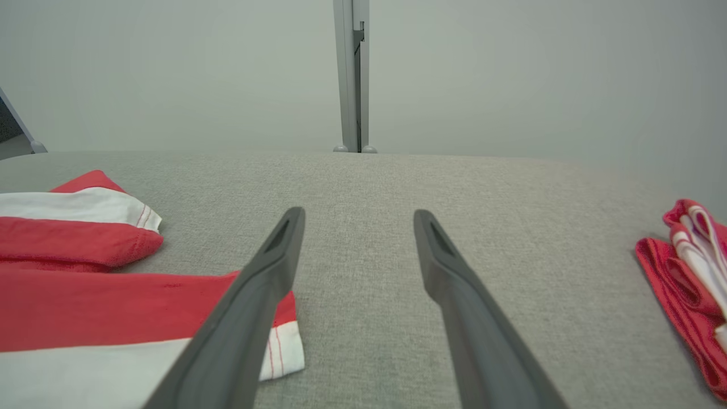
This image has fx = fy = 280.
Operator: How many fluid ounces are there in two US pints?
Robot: Two US pints equal 32 US fluid ounces.
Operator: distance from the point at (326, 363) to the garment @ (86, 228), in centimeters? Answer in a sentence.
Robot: In the real scene, the point at (326, 363) and the garment @ (86, 228) are separated by 19.7 centimeters, point to point.
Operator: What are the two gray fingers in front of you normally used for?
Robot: Grasping and holding objects
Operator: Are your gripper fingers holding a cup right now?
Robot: No, there is no cup between the gripper fingers.
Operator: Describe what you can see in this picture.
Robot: Two gray gripper fingers reach over a gray, fabric-like surface with folded red and white cloths on the left and right, and a pale wall or panel with a metal post behind.
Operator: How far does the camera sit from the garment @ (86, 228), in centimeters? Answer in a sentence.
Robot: In camera coordinates, the garment @ (86, 228) has a depth of 19.3 centimeters.
